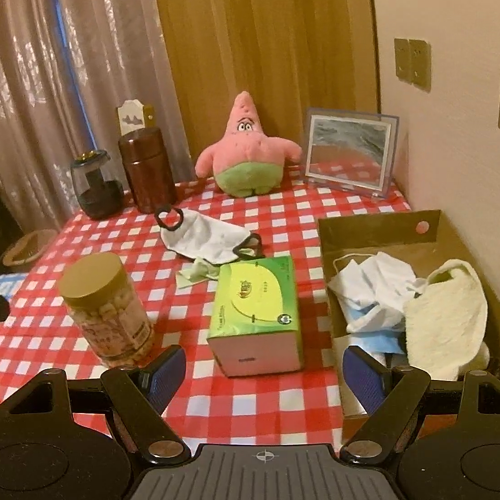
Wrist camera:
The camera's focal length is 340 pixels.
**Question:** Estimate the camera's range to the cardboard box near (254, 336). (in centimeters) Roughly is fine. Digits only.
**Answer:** 35

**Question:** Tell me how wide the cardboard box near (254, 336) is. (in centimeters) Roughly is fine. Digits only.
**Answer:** 10

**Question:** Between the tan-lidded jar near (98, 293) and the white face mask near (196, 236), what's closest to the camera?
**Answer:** tan-lidded jar

